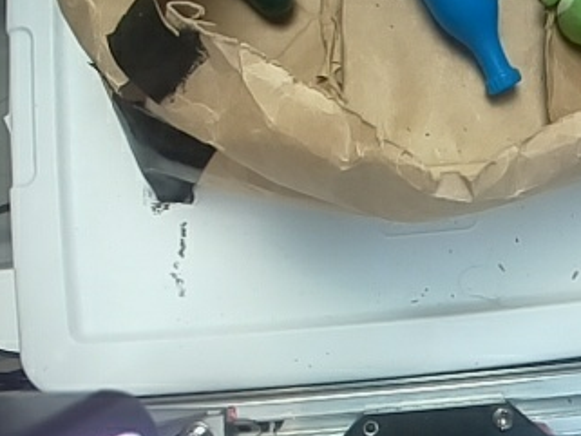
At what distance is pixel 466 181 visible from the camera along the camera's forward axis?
174mm

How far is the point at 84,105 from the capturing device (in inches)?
12.35

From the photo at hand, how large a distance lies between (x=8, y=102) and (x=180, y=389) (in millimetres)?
173

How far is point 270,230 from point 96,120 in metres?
0.105

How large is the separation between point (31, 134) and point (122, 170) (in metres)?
0.052

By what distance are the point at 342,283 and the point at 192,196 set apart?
0.085 metres

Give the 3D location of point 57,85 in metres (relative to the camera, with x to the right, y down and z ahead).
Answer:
(-0.119, -0.067, 0.317)

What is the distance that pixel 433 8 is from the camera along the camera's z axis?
0.277m

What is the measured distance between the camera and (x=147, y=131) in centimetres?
21.4

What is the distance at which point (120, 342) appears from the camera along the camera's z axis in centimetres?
30.1

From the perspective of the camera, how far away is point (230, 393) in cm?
29.3

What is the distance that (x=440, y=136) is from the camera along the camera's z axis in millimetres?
287

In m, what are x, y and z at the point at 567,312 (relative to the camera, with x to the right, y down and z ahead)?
(0.130, 0.045, 0.269)

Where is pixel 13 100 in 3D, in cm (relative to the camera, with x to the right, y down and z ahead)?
(-14.2, -6.0, 31.9)

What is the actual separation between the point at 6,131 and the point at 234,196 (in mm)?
126

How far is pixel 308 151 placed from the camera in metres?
0.178

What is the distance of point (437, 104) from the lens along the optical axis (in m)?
0.289

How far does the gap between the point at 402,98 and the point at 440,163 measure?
0.038 m
